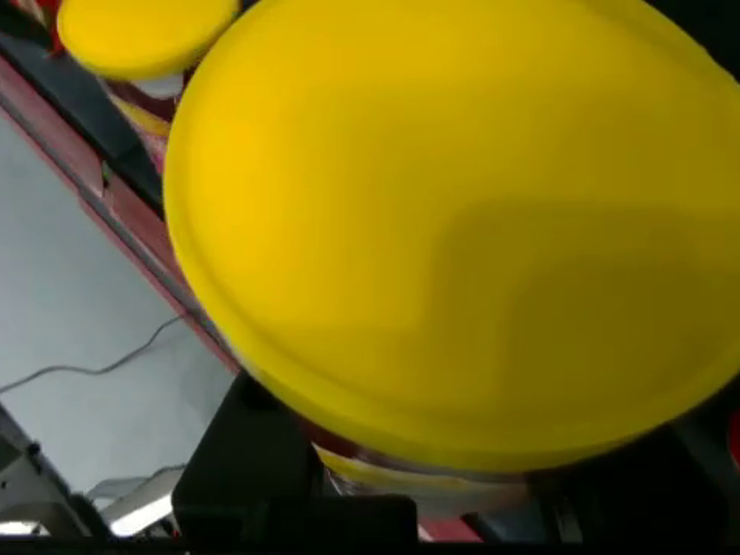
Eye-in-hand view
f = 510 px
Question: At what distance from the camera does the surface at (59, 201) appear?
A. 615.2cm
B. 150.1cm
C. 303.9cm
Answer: B

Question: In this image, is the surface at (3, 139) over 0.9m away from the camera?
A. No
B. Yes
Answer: B

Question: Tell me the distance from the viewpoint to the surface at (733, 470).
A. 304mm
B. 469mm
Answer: A

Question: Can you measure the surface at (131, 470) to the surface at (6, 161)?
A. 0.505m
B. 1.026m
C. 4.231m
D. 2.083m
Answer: B

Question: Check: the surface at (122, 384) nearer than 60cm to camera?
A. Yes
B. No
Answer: B

